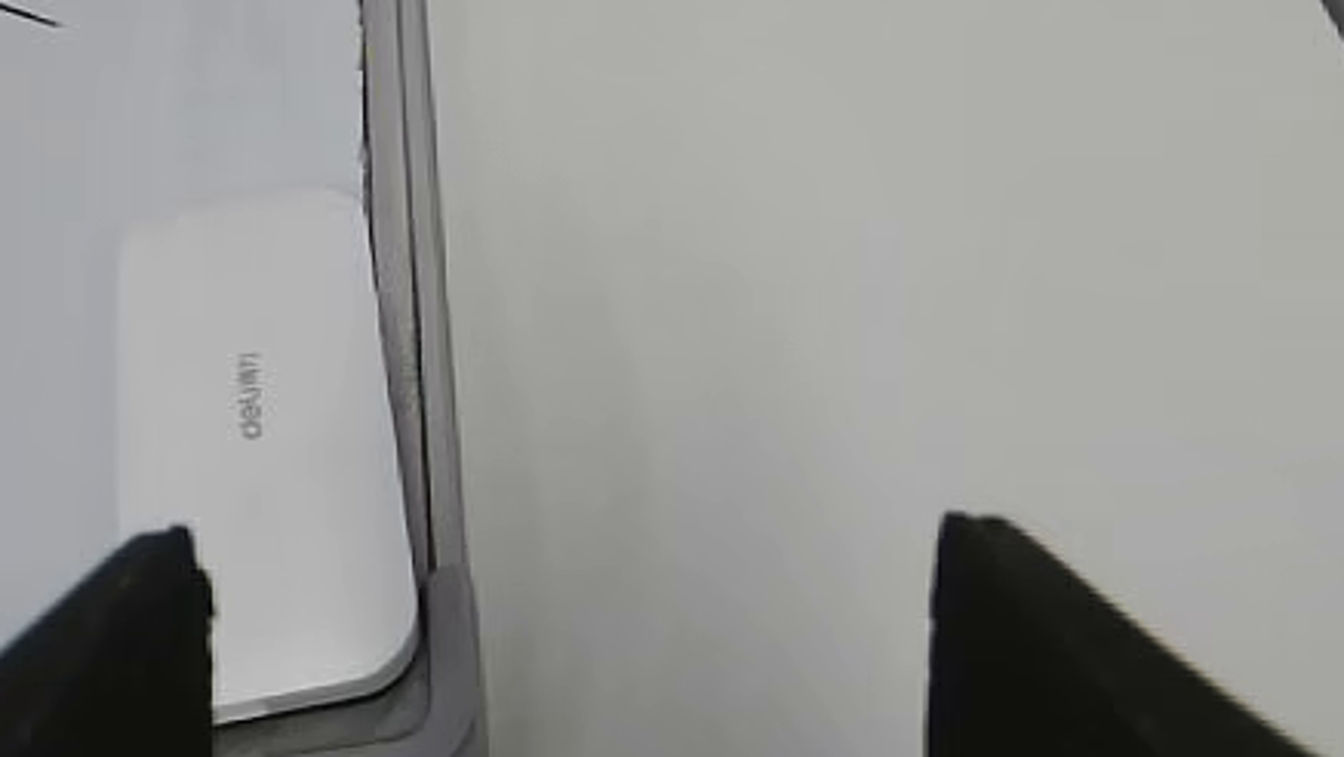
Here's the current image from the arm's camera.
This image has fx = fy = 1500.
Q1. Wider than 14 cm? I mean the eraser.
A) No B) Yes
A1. A) No

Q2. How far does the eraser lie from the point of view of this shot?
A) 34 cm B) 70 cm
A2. A) 34 cm

